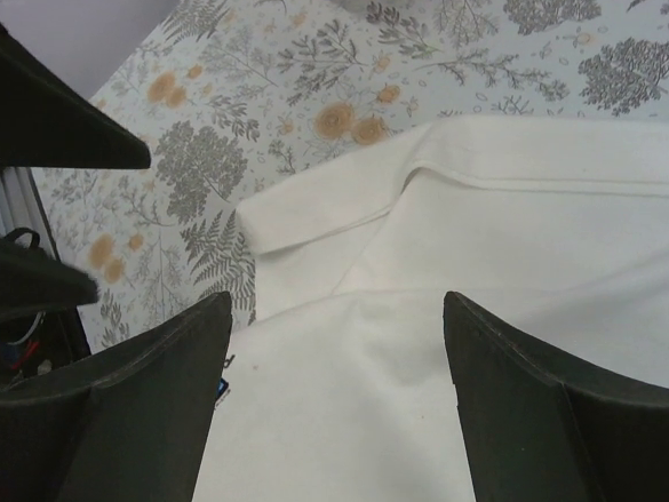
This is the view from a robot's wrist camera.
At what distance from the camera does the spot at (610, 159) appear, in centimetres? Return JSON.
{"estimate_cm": 29.1}
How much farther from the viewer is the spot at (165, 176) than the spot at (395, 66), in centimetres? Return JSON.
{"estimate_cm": 9.5}
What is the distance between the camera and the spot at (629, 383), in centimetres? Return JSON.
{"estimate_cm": 7.6}
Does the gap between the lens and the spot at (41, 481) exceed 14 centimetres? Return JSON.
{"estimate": false}
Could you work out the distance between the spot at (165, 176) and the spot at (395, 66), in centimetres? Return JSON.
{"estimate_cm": 27.4}
